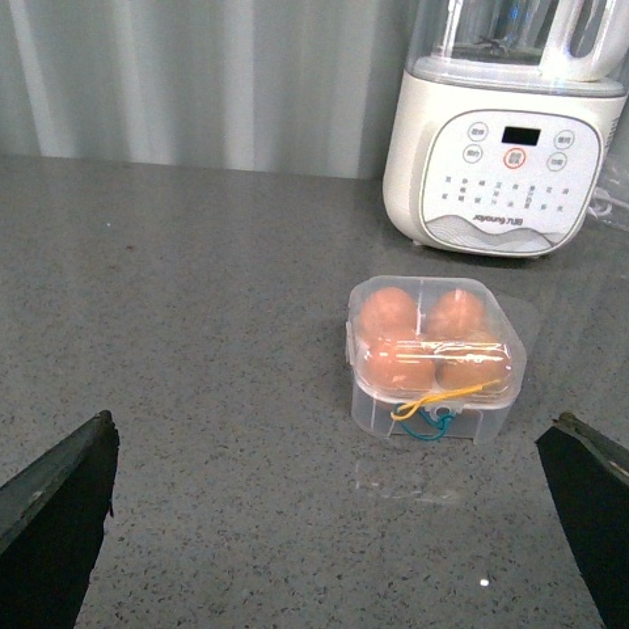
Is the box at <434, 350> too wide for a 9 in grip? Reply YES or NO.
NO

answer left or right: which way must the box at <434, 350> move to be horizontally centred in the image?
left

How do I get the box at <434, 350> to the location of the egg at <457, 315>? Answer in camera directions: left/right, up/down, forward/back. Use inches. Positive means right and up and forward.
(1.1, 0.8, 1.7)

